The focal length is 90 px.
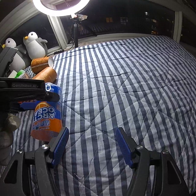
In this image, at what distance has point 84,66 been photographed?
30.9cm

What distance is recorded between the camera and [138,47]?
35.3 cm

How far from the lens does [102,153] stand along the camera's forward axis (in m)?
0.146

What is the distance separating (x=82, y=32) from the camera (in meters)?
0.483

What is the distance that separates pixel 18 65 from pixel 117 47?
587mm

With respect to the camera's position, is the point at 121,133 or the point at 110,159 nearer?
the point at 121,133

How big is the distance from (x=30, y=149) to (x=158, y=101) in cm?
33.2

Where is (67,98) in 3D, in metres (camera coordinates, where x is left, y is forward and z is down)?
(0.079, 0.234, 0.001)

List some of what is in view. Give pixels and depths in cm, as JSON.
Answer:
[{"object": "cup", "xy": [45, 74], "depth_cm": 23.7}]

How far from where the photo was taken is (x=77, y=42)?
16.10 inches

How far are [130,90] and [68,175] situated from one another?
0.232m

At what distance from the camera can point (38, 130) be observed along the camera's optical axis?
12.4 centimetres

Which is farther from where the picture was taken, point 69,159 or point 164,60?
point 164,60

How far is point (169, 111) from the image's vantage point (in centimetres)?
16.7

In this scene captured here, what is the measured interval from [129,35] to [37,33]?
609 millimetres

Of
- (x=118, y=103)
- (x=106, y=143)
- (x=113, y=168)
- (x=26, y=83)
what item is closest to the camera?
(x=26, y=83)

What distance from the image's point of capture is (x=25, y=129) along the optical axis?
7.62 inches

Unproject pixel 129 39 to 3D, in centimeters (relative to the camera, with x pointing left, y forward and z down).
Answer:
(-16.5, 39.1, -30.3)
